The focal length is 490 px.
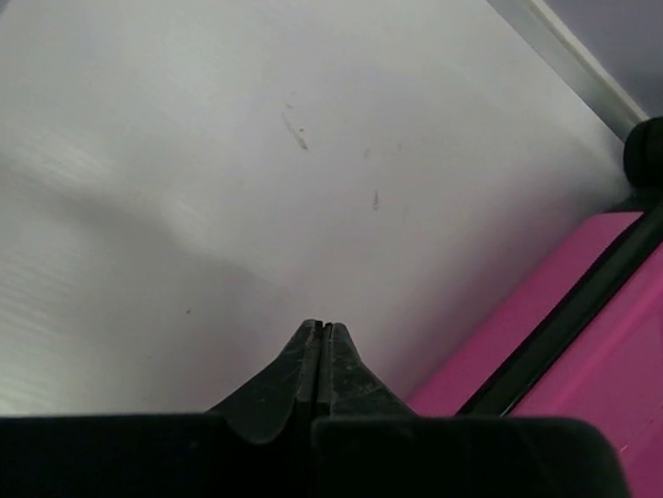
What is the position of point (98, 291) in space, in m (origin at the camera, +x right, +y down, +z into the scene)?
(-0.100, 0.018, 0.205)

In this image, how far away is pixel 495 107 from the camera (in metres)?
0.281

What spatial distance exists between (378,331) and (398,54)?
0.481 ft

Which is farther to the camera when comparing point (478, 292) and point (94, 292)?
point (478, 292)

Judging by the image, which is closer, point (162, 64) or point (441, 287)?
point (162, 64)

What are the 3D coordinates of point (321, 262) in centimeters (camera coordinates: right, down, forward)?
(-0.6, 0.7, 24.5)

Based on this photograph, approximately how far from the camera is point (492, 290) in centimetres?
28.9

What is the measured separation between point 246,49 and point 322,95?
41 mm

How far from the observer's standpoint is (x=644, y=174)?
30.6cm

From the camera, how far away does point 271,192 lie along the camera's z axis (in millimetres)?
232

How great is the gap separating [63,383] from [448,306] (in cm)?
19.8

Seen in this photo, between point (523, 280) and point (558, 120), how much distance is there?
0.104 m

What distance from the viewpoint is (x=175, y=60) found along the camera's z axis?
0.212m

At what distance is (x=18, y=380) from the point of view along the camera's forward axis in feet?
0.639

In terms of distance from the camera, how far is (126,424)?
3.1 cm

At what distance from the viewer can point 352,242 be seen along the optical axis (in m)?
0.251

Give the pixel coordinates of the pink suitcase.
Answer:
[641, 341]

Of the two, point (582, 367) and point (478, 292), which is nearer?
point (582, 367)
